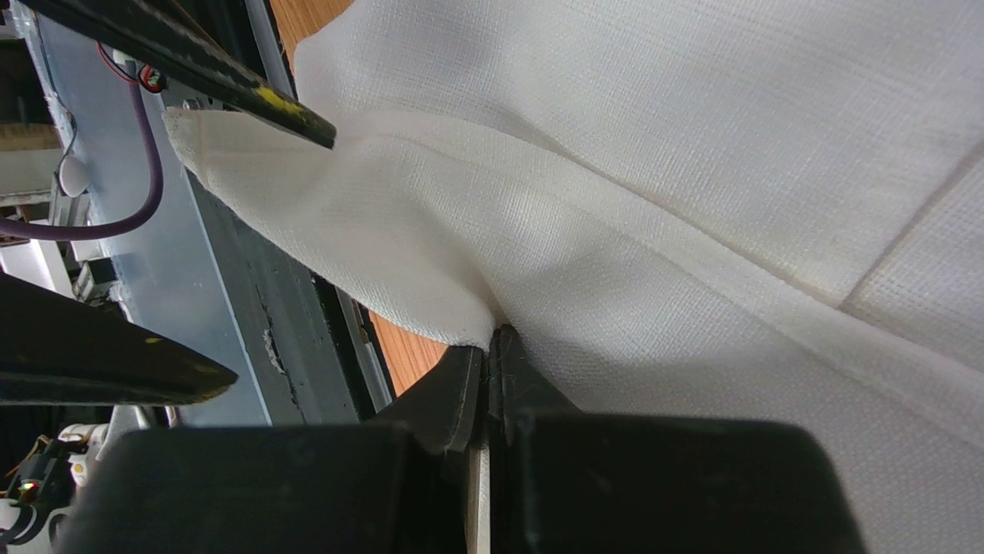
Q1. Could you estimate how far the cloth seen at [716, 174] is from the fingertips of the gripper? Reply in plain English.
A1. Right now, the cloth seen at [716, 174] is 7.9 centimetres from the gripper tips.

